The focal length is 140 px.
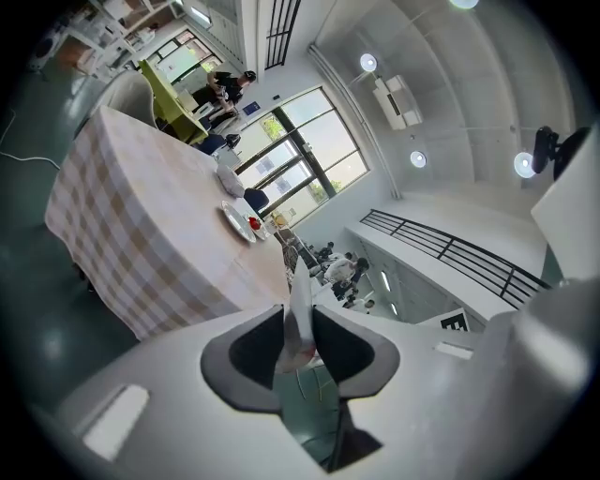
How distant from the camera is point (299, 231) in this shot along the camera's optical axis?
15.619 ft

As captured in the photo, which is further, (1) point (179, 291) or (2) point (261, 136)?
(2) point (261, 136)

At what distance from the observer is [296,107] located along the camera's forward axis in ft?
11.416

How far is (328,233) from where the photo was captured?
16.507 feet

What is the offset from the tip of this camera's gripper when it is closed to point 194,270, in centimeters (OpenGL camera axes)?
(-16.9, 0.4, -7.5)

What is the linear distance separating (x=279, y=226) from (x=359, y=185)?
4847 millimetres

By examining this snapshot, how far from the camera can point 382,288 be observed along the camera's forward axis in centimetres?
529.5

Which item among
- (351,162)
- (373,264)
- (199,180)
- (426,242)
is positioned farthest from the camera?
(373,264)

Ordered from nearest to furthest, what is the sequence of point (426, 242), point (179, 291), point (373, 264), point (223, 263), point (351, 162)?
point (179, 291)
point (223, 263)
point (426, 242)
point (351, 162)
point (373, 264)

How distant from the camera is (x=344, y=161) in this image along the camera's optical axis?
174.51 inches

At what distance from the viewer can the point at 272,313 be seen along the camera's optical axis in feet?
0.273

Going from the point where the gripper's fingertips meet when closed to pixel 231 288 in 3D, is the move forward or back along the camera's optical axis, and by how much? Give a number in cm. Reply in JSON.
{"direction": "forward", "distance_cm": 12.2}

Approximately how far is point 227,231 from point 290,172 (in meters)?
4.542

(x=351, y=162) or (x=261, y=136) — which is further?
(x=351, y=162)

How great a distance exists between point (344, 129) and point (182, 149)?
17.449 feet

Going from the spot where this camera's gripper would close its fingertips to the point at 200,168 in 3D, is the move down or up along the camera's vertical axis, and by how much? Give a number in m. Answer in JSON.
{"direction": "up", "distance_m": 0.315}

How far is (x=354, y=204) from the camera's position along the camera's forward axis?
4.830m

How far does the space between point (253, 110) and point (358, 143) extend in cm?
346.0

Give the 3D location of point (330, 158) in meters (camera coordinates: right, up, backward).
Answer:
(1.016, 2.677, -4.342)

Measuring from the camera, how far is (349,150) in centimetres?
430.3

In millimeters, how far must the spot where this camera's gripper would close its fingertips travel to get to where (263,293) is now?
248

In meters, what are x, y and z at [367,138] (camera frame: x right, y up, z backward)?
(2.324, 3.445, -3.997)

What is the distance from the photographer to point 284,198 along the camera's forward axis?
459.4cm

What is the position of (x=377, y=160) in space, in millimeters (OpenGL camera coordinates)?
(2771, 2798, -4356)

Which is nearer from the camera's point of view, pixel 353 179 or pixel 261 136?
pixel 261 136

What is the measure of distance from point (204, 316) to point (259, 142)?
483.1 centimetres

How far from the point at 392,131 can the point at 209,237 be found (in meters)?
5.847
